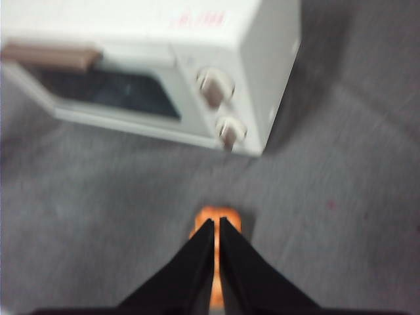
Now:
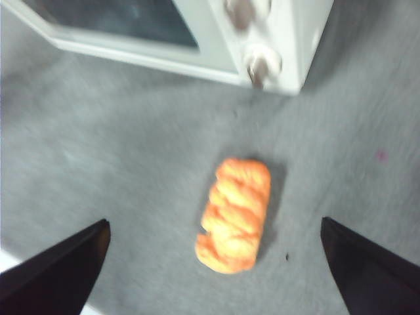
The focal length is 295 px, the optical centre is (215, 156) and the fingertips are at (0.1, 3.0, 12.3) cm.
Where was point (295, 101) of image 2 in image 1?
[260, 161]
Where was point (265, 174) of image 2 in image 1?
[236, 220]
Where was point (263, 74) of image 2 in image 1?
[232, 139]
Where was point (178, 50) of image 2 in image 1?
[163, 120]
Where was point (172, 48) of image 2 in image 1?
[158, 118]
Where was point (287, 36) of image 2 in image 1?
[247, 111]
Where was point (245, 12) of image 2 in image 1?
[217, 94]
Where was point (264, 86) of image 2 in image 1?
[233, 148]
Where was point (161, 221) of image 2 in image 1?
[143, 267]
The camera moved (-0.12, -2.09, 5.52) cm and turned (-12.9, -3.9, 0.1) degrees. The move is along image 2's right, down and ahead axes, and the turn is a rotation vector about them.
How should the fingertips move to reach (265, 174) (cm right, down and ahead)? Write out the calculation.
In image 1: (236, 220)
Lens distortion: small
With the camera's turn undone = (236, 220) rotated by (12.9, 3.9, -0.1) degrees = (256, 153)
Parallax in y = 153 - 174 = -21 px
Pixels from centre = 153 - 156 = -3 px
Depth = (focal length × move down - pixels from centre × move ahead) / parallax = (295 × (-2.09) - (-3) × 5.52) / (-21) = (-616.55 - (-16.56)) / (-21) = -599.99 / (-21) = 28.6 cm
Right of the camera = (x - centre x) × depth / focal length = (265 - 215) × 28.6 / 295 = 4.8 cm
Down from the camera = (y - centre y) × depth / focal length = (174 - 156) × 28.6 / 295 = 1.7 cm
Offset = (right, down, depth) - fingertips = (4.8, 1.7, 28.6) - (0.1, 3.0, 12.3) = (4.7, -1.3, 16.3) cm
Is that point where the fingertips would close? no
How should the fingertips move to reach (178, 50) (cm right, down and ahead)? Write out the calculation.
In image 1: (163, 120)
Lens distortion: small
With the camera's turn undone = (163, 120) rotated by (12.9, 3.9, -0.1) degrees = (181, 50)
Parallax in x = 181 - 178 = 3 px, too small to triangulate
Depth ≈ 32.4 cm
Right of the camera = (x - centre x) × depth / focal length = (178 - 215) × 32.4 / 295 = -4.1 cm
Down from the camera = (y - centre y) × depth / focal length = (50 - 156) × 32.4 / 295 = -11.6 cm
Offset = (right, down, depth) - fingertips = (-4.1, -11.6, 32.4) - (0.1, 3.0, 12.3) = (-4.2, -14.6, 20.1) cm
Is that point where the fingertips would close? no
